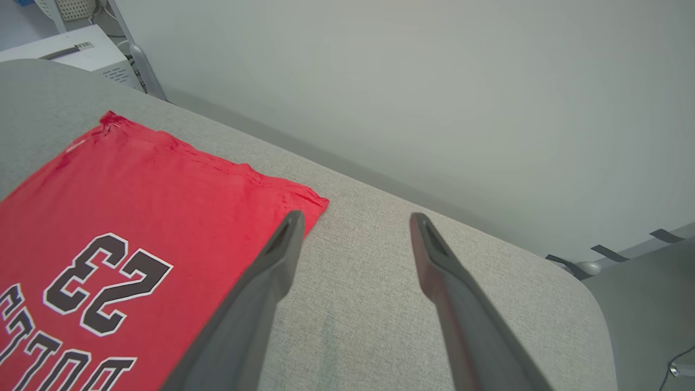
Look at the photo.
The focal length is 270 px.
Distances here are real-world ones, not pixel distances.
**Question:** What is the direct line distance between the spot at pixel (527, 74) and the spot at pixel (244, 259)?
**Answer:** 374 mm

**Question:** What distance separates the spot at pixel (386, 65) from the camera?
**Answer:** 349 mm

**Question:** Looking at this photo, what's the depth of the spot at pixel (384, 96)?
**Answer:** 383 mm

**Question:** Which of the two, the spot at pixel (244, 259) or the spot at pixel (250, 175), is further from the camera?
**Answer:** the spot at pixel (250, 175)

**Question:** How much is the distance from the spot at pixel (250, 175) to the spot at pixel (49, 164)?
**Answer:** 233 mm

**Question:** Which would the camera see as farther away: the spot at pixel (527, 149) or the spot at pixel (527, 74)?
**Answer:** the spot at pixel (527, 149)

